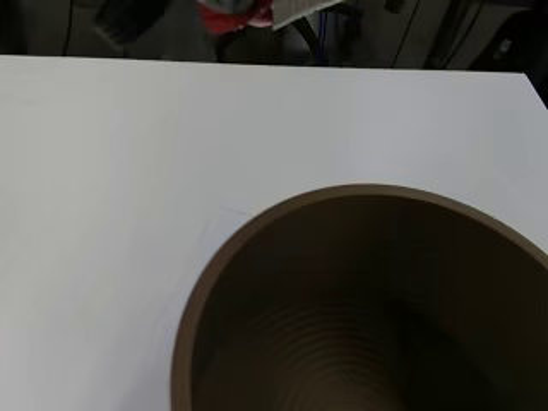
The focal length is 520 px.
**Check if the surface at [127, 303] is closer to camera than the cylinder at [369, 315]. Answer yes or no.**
No.

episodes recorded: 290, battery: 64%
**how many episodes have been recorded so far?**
290 episodes have been recorded.

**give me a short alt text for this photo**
A dark round opening with a brown rim in front of a plain white surface.

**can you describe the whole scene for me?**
A large round, hollow object with a brownish rim and a dark inside fills the lower right, in front of a mostly bare white tabletop. Past the far edge of the table it's dim, with some dark shapes, cables and something red and whitish.

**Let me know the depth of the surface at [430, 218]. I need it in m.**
0.252 meters.

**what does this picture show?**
It shows a close view of a dark, hollow round object over a white table, with a dim, cluttered area beyond the table's edge.

